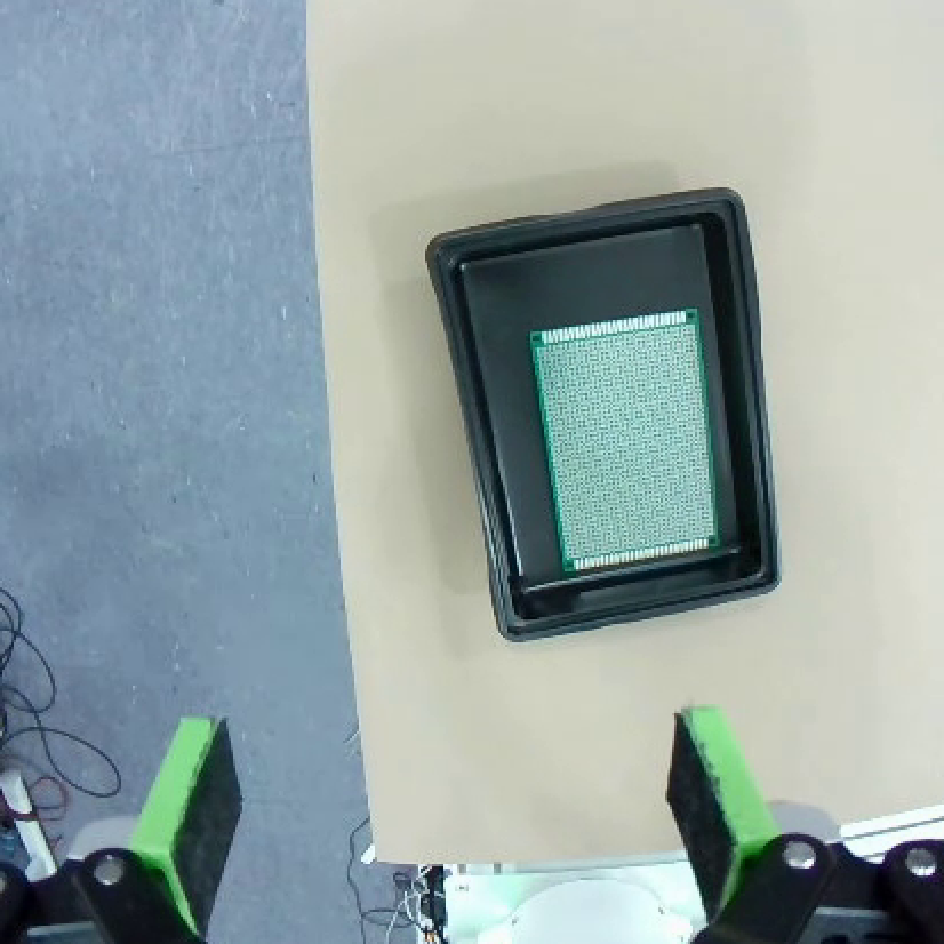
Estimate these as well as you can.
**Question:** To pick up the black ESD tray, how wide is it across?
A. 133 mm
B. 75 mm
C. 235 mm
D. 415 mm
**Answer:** A

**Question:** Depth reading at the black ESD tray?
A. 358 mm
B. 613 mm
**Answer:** A

